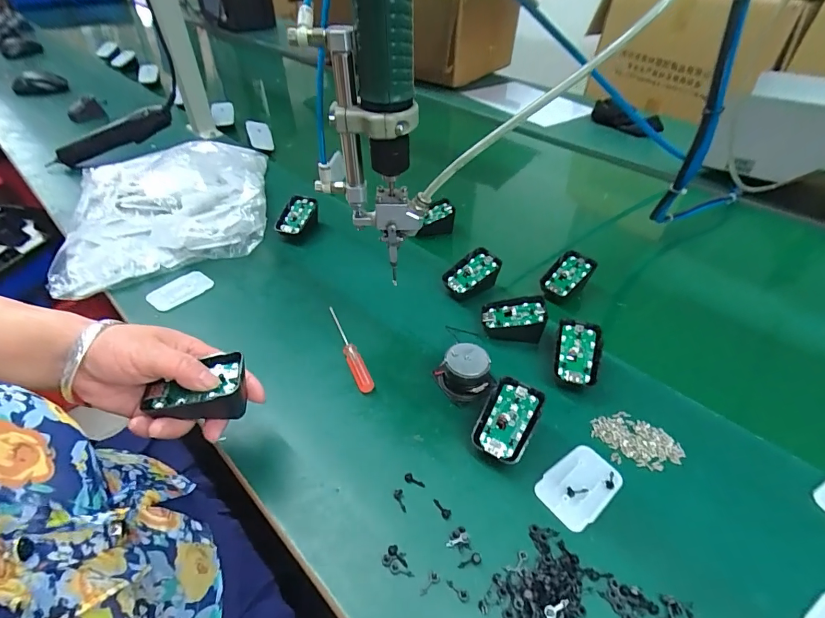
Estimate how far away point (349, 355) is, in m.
0.436
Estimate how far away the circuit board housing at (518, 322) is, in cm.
45.8
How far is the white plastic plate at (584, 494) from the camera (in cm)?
34.0
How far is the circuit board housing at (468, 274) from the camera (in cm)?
50.9
